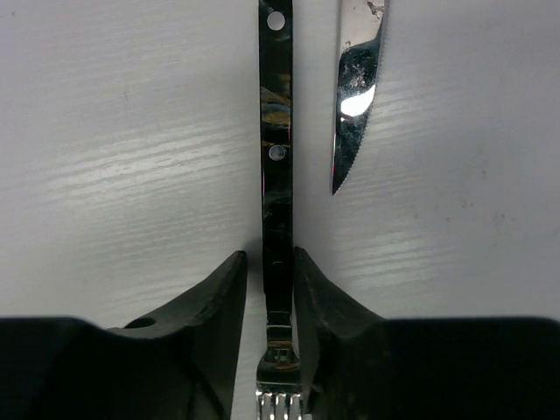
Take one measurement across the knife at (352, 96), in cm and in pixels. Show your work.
Physical size ≈ 1.4 cm
Edges: (336, 95), (373, 98)
Size in pixels = √((373 − 336)² + (98 − 95)²) = 37 px
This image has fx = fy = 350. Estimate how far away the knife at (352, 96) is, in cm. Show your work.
Distance = focal length × physical size / size in pixels = 350 × 1.4 / 37 = 13.2 cm
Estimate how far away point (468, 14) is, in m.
0.127
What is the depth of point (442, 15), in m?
0.127
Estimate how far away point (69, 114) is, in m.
0.140
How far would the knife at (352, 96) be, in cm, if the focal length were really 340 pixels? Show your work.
Distance = focal length × physical size / size in pixels = 340 × 1.4 / 37 = 12.9 cm
